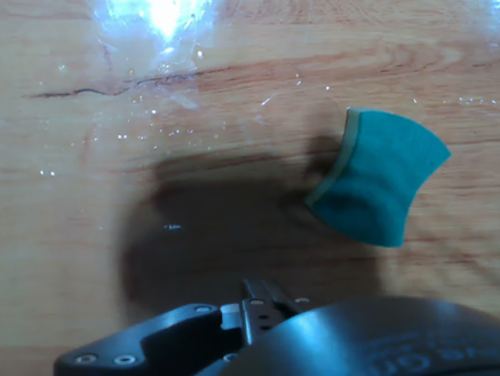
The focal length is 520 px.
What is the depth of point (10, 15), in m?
0.395
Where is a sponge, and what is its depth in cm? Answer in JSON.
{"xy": [391, 154], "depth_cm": 39.0}
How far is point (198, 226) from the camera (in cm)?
43.1
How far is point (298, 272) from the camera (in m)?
0.440
